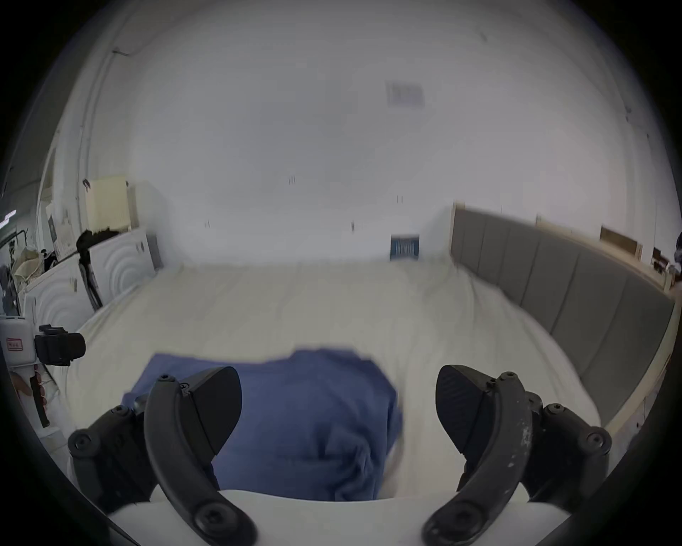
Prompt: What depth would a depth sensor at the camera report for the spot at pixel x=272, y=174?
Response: The depth is 103.9 centimeters.

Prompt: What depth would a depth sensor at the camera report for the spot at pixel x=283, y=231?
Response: The depth is 116.5 centimeters.

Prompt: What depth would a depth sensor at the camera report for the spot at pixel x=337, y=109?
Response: The depth is 88.4 centimeters.

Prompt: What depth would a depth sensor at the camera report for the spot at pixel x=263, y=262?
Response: The depth is 123.4 centimeters.

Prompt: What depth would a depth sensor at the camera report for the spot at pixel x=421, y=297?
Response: The depth is 67.5 centimeters.

